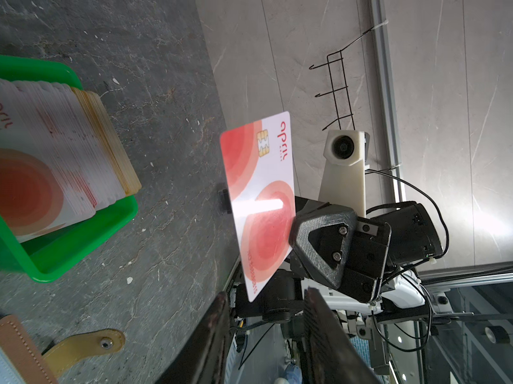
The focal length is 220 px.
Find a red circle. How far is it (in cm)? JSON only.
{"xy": [265, 245], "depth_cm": 11.8}
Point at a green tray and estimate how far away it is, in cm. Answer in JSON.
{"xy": [45, 256], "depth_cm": 15.3}
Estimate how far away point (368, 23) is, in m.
0.591
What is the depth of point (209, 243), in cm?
42.6
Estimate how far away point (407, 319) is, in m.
0.439
